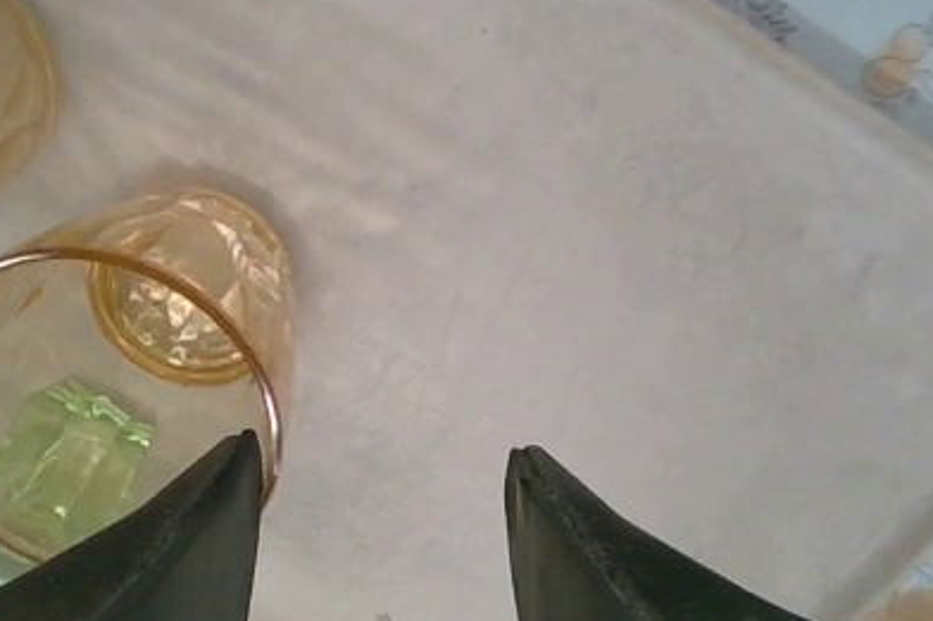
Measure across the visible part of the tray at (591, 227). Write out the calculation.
Physical size ≈ 31.2 cm
Edge pixels: (58, 47), (862, 604)
Apparent size = √((862 − 58)² + (604 − 47)²) = 978 px
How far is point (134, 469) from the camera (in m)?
0.303
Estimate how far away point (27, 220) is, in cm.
28.3
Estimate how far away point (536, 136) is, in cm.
26.3
